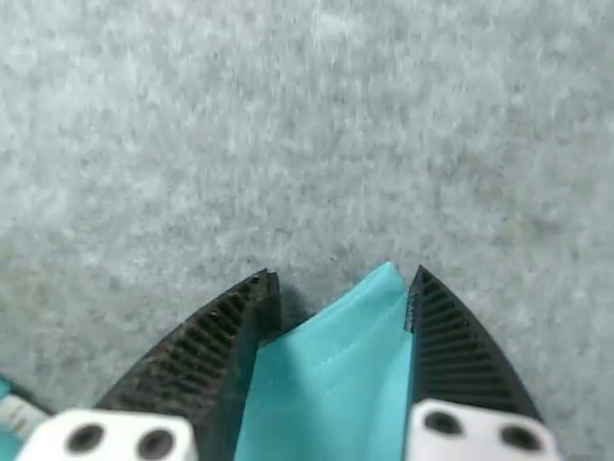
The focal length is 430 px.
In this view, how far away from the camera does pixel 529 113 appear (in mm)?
126

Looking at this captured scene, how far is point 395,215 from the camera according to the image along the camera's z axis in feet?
0.414

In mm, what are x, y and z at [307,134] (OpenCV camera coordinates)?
(2, -26, 127)

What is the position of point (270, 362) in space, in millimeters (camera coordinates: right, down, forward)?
(-9, 38, 119)

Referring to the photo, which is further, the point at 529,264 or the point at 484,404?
the point at 529,264

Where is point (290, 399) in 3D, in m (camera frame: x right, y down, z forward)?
(-0.003, 0.047, 0.119)

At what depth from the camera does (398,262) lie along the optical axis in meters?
0.126

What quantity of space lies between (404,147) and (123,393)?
3.71 inches

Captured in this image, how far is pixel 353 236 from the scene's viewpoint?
126 mm

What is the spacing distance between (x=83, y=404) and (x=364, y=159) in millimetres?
108

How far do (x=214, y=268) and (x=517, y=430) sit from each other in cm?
8.4

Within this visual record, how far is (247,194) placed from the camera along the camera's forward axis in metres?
0.127

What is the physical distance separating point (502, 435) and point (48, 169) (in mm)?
131

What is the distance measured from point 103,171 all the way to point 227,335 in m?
0.062

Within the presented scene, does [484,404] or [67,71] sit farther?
[67,71]

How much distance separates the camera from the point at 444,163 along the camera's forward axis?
0.126 m

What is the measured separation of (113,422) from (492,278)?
102 mm

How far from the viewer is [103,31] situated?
128 mm

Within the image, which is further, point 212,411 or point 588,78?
point 588,78

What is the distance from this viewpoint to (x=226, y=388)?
9.3 centimetres

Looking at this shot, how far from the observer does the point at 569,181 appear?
0.125 m
